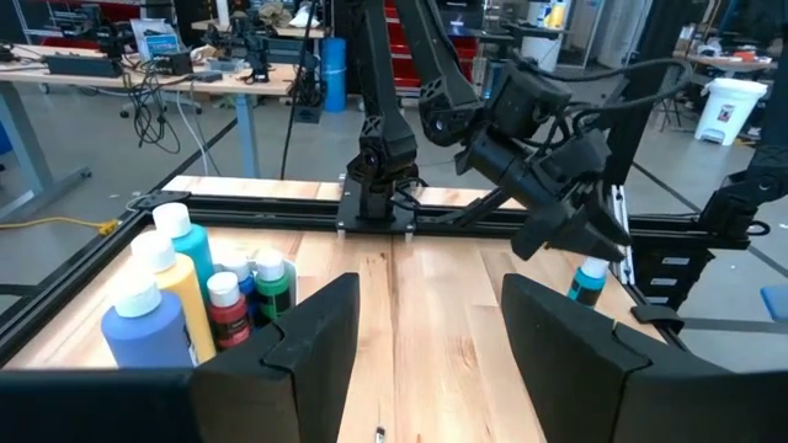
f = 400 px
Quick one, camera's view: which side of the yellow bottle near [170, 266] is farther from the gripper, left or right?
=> left
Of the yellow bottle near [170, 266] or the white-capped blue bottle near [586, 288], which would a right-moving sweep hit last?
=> the white-capped blue bottle
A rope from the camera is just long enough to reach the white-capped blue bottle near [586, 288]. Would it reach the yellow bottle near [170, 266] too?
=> yes
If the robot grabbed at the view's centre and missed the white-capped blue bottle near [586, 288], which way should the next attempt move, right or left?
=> right
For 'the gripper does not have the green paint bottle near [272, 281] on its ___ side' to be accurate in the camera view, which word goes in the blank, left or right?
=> right
